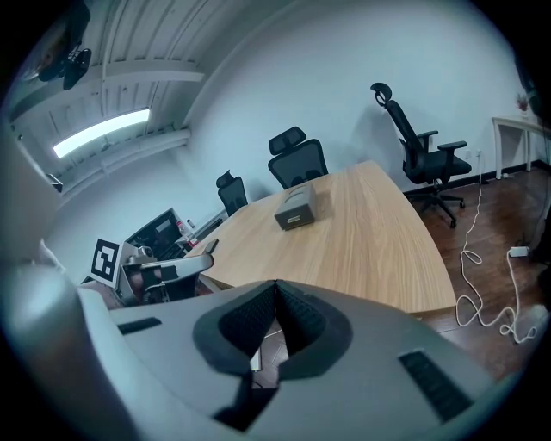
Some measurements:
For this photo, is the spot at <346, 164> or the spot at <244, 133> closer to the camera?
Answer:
spot at <346, 164>
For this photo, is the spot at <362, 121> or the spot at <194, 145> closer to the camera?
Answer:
spot at <362, 121>
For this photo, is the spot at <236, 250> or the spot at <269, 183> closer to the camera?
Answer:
spot at <236, 250>
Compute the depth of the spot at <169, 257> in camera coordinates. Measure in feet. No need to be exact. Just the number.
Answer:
7
